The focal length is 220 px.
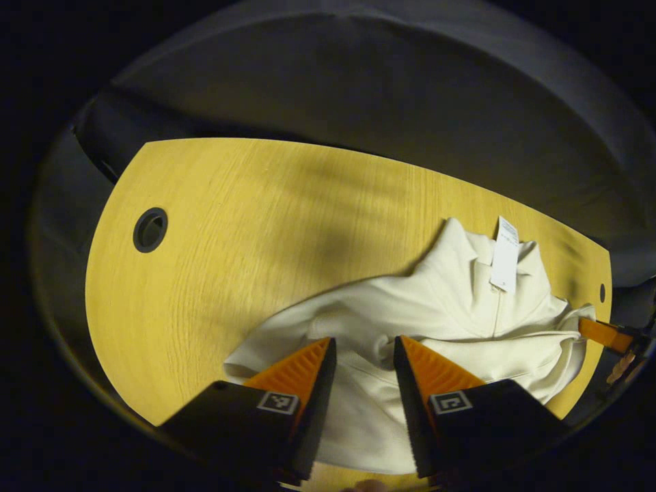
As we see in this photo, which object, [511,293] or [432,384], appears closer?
[432,384]

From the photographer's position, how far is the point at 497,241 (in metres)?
0.172

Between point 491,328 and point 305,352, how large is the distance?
170mm

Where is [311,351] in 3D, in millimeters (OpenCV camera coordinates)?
(-13, 73, 120)

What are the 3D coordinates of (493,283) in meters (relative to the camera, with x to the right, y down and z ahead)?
(0.151, 0.040, 0.158)

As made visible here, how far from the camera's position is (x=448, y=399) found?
0.054 metres

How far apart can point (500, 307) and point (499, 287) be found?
2.4 centimetres

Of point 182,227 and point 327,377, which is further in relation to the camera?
point 182,227

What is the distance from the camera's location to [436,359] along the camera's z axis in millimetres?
95

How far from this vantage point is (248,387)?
0.231 ft

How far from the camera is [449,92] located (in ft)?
0.310

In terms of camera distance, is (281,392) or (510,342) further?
(510,342)

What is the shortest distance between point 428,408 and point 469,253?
158 mm

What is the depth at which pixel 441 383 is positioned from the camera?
72 mm

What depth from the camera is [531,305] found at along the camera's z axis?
154 millimetres

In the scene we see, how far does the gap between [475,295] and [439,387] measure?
0.399 ft

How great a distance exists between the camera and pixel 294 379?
0.087 metres

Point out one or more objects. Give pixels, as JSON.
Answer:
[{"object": "white paper tag", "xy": [506, 254]}, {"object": "yellow wood-grain tabletop", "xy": [242, 225]}]
